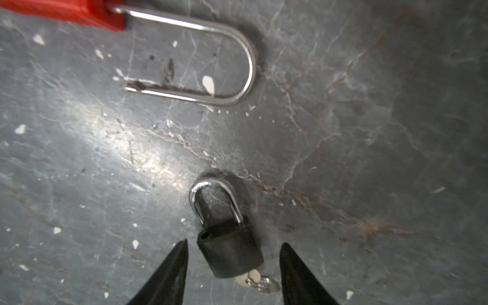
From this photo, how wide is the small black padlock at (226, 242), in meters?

Approx. 0.029 m.

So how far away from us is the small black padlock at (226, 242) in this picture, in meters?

Approx. 0.094 m.

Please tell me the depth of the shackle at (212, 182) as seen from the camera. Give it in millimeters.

Approx. 96 mm.

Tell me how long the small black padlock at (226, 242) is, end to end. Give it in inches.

Approx. 2.2 in.

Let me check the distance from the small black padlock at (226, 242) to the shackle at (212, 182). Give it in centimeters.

Approx. 3.1 cm.

